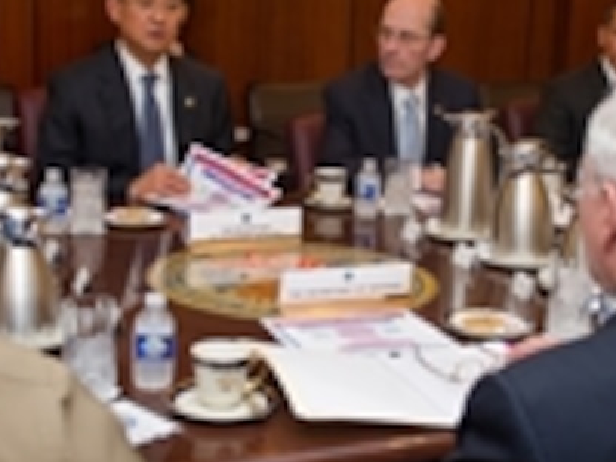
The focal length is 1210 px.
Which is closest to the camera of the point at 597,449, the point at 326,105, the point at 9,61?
the point at 597,449

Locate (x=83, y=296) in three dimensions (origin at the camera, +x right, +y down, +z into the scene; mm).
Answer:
(-394, 116, 2167)

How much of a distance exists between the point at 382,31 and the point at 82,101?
0.93m

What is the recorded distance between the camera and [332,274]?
223cm

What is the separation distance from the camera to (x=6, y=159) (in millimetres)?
2318

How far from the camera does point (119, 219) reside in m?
2.79

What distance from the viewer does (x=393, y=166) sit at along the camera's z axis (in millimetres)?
3000

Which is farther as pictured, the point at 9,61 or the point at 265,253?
the point at 9,61

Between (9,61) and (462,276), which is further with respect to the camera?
(9,61)

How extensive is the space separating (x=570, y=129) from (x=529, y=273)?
1664 mm

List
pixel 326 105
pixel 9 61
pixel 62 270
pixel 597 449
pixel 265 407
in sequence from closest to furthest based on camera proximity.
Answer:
pixel 597 449 < pixel 265 407 < pixel 62 270 < pixel 326 105 < pixel 9 61

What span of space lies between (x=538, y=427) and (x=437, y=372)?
0.74 meters

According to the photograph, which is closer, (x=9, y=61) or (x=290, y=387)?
(x=290, y=387)

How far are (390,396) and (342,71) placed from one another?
454 cm

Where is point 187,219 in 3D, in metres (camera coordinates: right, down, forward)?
(-0.28, -0.03, 2.81)

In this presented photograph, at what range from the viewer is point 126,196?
3197 millimetres

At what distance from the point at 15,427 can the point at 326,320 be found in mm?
1190

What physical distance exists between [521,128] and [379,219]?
1.55 m

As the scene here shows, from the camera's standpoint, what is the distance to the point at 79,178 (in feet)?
8.79

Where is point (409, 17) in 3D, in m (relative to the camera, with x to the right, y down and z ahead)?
(0.31, -0.65, 3.64)

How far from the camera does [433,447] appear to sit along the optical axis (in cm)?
169

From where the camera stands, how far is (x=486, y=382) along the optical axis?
3.92 feet

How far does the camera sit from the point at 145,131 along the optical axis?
3.61 metres
